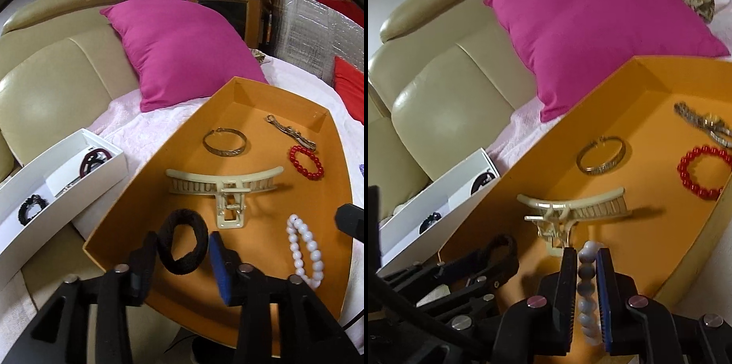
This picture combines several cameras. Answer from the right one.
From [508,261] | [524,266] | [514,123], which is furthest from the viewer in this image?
[514,123]

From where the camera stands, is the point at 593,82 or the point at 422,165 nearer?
the point at 593,82

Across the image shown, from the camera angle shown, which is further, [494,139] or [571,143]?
[494,139]

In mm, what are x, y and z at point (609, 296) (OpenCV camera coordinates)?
(21, 42, 80)

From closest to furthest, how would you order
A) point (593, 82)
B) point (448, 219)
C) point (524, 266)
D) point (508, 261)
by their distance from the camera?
point (508, 261)
point (524, 266)
point (448, 219)
point (593, 82)

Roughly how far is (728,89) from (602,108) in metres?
0.17

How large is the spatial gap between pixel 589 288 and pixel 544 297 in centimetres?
4.4

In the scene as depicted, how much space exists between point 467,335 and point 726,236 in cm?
18.6

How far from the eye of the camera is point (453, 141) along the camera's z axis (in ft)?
1.55

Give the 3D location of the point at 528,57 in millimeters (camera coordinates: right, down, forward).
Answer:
(-44, -222, 398)

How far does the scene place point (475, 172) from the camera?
1.422 feet

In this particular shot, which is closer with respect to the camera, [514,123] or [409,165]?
[514,123]

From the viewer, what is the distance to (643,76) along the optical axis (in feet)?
1.03

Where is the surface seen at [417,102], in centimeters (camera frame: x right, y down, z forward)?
(-30.2, -17.7, 47.3)

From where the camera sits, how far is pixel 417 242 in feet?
1.02

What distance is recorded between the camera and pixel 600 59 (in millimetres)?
350

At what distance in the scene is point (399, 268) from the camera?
1.017 feet

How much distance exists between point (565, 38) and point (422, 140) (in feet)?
1.19

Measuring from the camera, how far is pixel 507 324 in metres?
0.07

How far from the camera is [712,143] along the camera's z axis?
0.21 m

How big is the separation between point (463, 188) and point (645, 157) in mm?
311

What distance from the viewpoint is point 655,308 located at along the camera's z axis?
0.07 metres

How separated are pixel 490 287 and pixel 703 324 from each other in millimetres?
135
